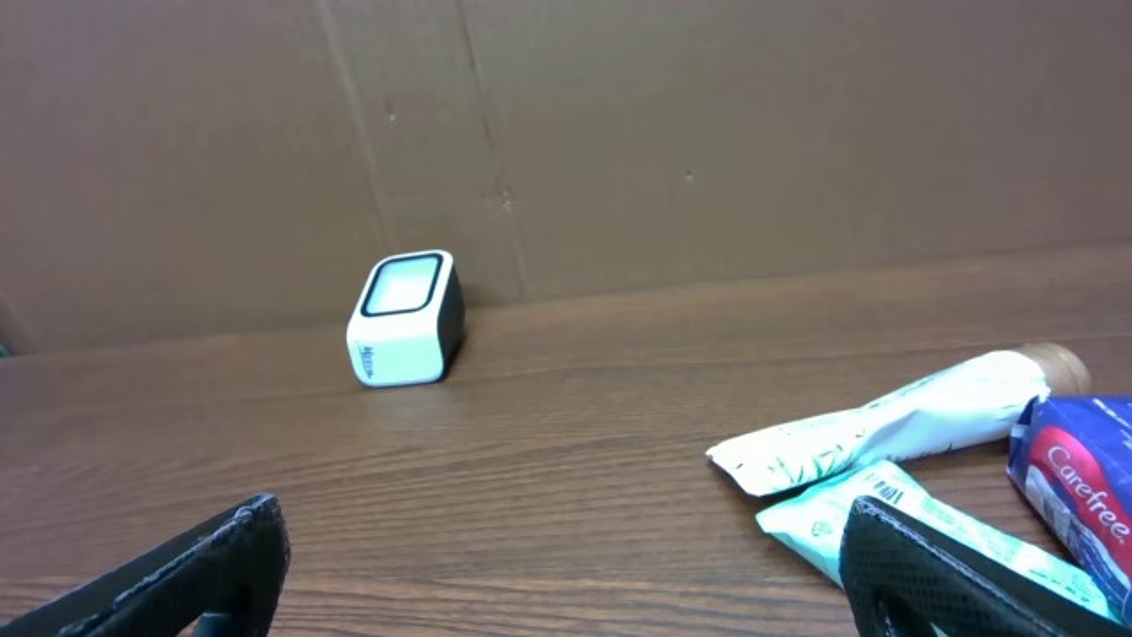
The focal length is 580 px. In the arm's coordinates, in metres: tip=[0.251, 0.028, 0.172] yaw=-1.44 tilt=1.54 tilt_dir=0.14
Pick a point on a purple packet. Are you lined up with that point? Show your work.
Purple packet: at (1081, 476)
Spot straight below the gripper: below the image
Error right in the image ≈ 0.205 m
Error up in the image ≈ 0.124 m
Image right, in the arm's axes = (cos(yaw), sin(yaw)) = (cos(-1.44), sin(-1.44)) = (0.130, -0.991)
Image up, in the arm's axes = (-sin(yaw), cos(yaw)) = (0.991, 0.130)
Move = error right * image right + error up * image up = 0.205 * (0.130, -0.991) + 0.124 * (0.991, 0.130) = (0.150, -0.187) m
New position = tip + move = (0.251, 0.028) + (0.150, -0.187) = (0.401, -0.159) m
Length of the move = sqrt(0.150^2 + (-0.187)^2) = 0.240 m
Lined up (within 0.02 m)? 0.240 >= 0.02, so no
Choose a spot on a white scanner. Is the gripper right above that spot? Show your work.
White scanner: at (405, 319)
Spot straight below the gripper: below the image
Error right in the image ≈ -0.170 m
Error up in the image ≈ 0.394 m
Image right, in the arm's axes = (cos(yaw), sin(yaw)) = (cos(-1.44), sin(-1.44)) = (0.130, -0.991)
Image up, in the arm's axes = (-sin(yaw), cos(yaw)) = (0.991, 0.130)
Move = error right * image right + error up * image up = -0.170 * (0.130, -0.991) + 0.394 * (0.991, 0.130) = (0.368, 0.220) m
New position = tip + move = (0.251, 0.028) + (0.368, 0.220) = (0.619, 0.248) m
Length of the move = sqrt(0.368^2 + 0.220^2) = 0.429 m
Lined up (within 0.02 m)? 0.429 >= 0.02, so no
